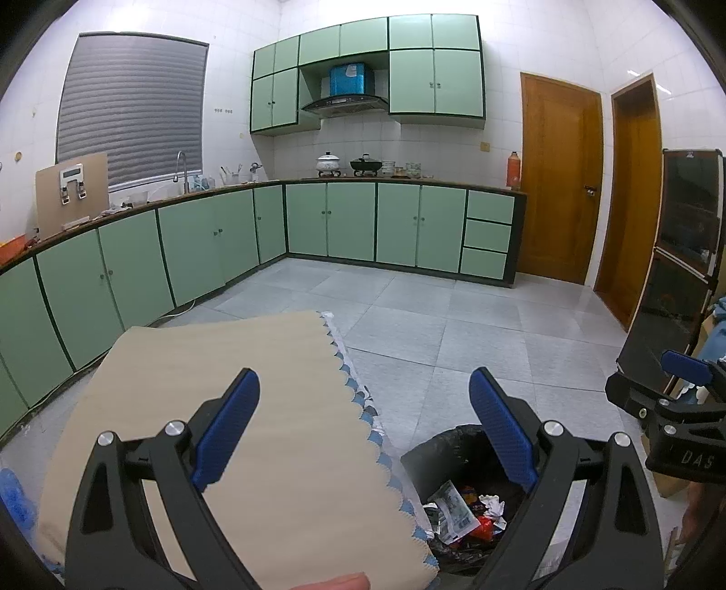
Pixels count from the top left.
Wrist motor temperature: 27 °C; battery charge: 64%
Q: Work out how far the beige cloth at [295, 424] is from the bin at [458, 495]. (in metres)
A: About 0.44 m.
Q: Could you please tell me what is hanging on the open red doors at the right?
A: Nothing visible; the doors are brown, not red.
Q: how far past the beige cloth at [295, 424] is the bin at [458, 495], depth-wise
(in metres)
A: About 0.14 m.
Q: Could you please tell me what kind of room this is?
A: A kitchen
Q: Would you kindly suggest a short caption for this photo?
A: Gripper view over a covered table indoors
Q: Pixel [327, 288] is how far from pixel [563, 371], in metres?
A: About 1.65 m.
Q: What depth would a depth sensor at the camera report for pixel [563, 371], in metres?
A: About 1.13 m.
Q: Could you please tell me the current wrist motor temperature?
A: The wrist motor temperature is 27 °C.
